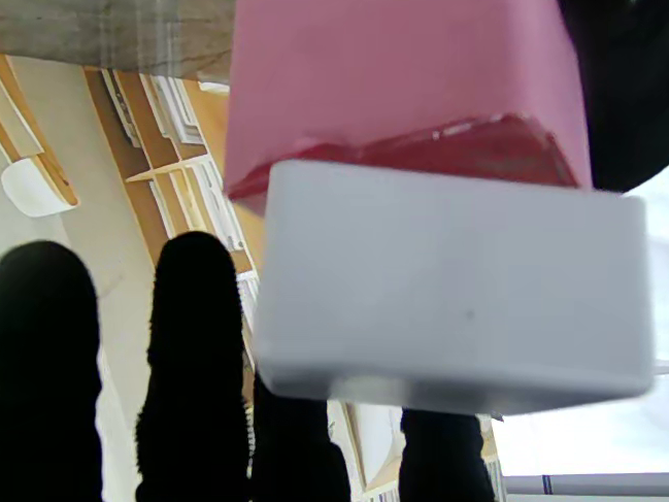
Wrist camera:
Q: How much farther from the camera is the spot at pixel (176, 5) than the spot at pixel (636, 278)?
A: 14.4 inches
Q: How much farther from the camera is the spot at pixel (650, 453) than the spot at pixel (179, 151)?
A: 40.6 inches
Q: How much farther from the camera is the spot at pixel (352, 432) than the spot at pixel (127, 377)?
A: 7.9 inches
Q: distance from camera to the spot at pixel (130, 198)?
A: 19.3 inches
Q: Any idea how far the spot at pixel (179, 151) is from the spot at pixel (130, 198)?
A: 3.4 inches
